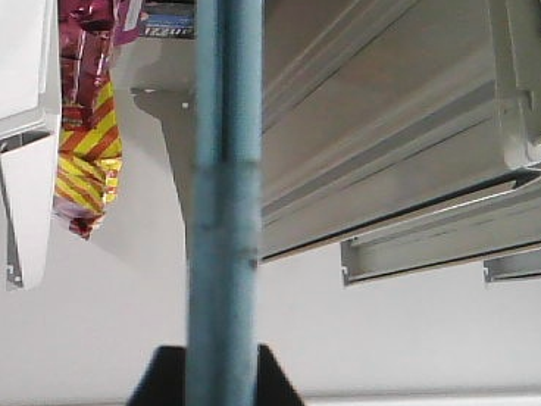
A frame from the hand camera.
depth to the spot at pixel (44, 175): 44.0 centimeters
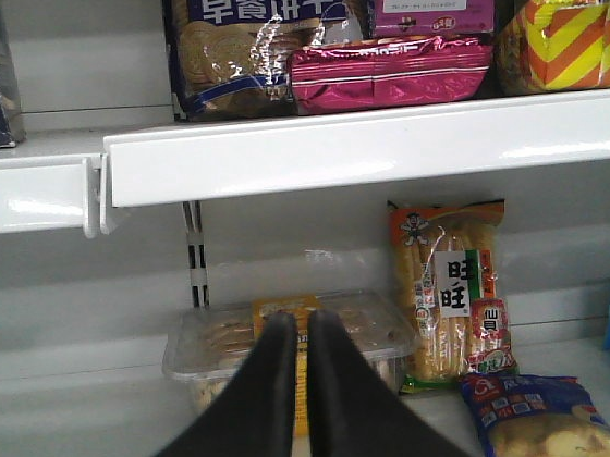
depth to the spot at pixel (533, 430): 44.4 centimeters
